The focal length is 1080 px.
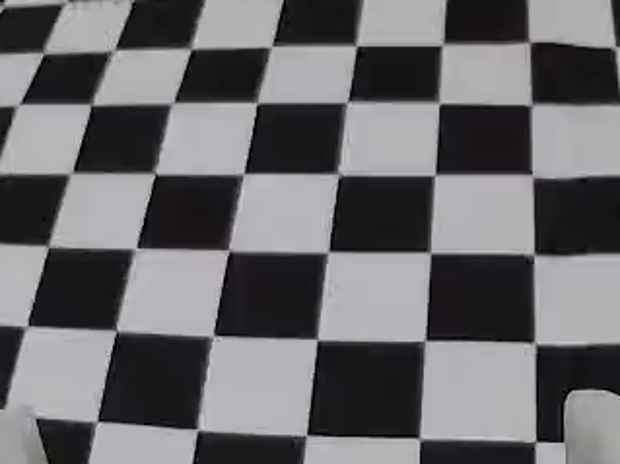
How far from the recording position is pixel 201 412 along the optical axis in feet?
0.628

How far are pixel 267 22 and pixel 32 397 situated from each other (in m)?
0.109

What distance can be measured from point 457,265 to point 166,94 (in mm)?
82

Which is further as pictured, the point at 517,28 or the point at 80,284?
the point at 517,28

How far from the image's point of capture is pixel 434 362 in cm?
19.3

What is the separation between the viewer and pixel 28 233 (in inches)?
8.72

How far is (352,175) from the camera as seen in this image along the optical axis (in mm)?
221

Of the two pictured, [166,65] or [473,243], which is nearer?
[473,243]

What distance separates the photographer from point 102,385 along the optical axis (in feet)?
0.646

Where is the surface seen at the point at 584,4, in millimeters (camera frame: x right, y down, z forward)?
(65, -55, 247)

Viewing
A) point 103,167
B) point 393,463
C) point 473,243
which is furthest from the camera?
point 103,167

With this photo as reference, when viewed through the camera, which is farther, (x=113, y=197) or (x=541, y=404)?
(x=113, y=197)

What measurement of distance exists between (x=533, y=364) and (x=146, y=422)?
0.236 ft

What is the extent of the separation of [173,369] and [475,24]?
110 millimetres

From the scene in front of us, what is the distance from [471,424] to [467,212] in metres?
0.048

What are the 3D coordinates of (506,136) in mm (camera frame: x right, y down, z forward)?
(41, -20, 224)

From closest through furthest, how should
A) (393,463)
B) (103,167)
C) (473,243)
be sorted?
(393,463) < (473,243) < (103,167)

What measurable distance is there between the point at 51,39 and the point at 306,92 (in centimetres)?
7.2

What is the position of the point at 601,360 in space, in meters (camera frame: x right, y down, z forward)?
(0.053, 0.024, 0.189)

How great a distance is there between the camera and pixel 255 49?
0.248 meters

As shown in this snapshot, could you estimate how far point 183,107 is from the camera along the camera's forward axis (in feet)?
0.783

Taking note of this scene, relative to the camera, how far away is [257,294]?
0.677 feet

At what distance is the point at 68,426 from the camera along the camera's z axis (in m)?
0.192
